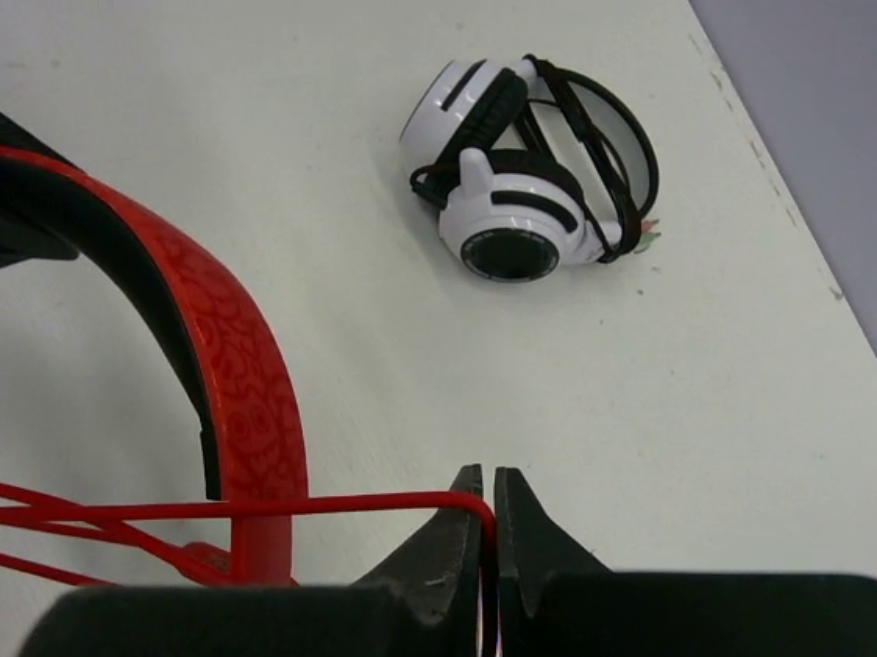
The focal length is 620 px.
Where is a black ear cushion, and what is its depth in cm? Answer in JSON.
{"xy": [506, 159], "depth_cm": 37.4}
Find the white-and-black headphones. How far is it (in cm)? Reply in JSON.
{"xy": [515, 219], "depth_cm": 37.7}
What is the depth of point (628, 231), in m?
0.44
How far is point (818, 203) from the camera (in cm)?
56.3
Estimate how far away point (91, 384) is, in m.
0.36
